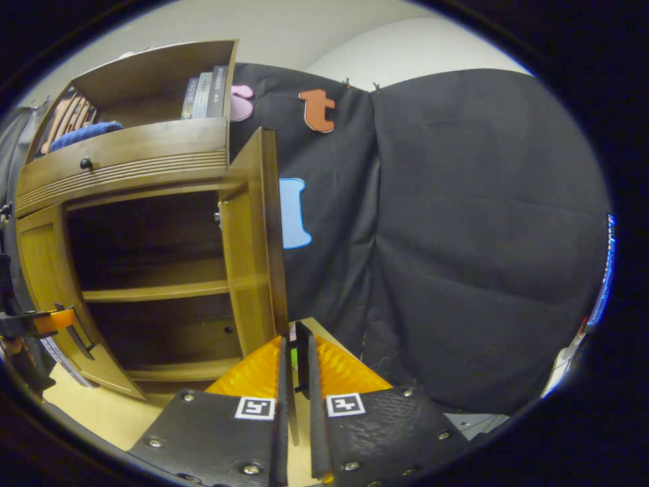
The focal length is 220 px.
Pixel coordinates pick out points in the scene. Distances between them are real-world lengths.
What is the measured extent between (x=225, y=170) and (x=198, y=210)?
36.9 centimetres

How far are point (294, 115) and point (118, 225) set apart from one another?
2.815 feet

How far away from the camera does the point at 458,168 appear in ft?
2.119

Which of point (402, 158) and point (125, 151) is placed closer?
point (125, 151)

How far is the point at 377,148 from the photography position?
952 mm

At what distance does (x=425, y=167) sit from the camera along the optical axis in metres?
0.764

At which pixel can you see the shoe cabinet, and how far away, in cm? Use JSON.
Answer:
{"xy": [128, 169], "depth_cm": 23.3}

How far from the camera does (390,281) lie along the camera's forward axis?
1013mm

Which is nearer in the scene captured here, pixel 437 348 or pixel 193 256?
pixel 193 256

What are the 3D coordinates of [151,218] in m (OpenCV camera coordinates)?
(-0.551, -0.096, 0.531)

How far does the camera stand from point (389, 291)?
1048 millimetres

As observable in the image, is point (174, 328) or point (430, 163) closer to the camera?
point (174, 328)

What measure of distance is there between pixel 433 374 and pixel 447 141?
3.768 ft

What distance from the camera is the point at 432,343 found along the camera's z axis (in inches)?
31.96

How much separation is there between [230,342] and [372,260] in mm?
789

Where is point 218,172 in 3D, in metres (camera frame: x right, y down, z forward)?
(-0.175, -0.141, 0.319)

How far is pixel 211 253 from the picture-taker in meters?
0.642

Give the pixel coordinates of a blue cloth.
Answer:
(84, 133)

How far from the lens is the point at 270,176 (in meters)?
0.124
